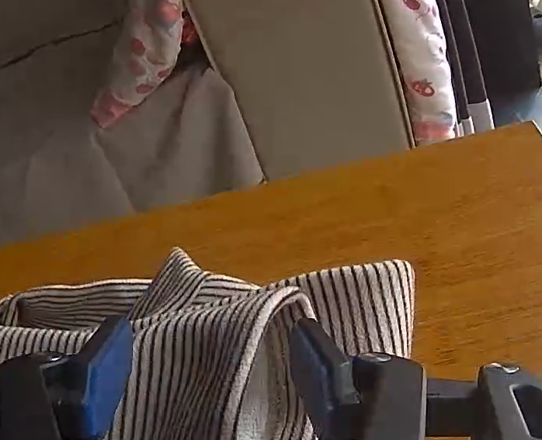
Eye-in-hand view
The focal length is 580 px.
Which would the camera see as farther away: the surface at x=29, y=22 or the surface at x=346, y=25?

the surface at x=29, y=22

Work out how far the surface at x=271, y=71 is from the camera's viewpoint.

75.2 cm

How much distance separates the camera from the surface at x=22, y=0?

134.8 cm

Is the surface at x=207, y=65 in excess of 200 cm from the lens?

nope

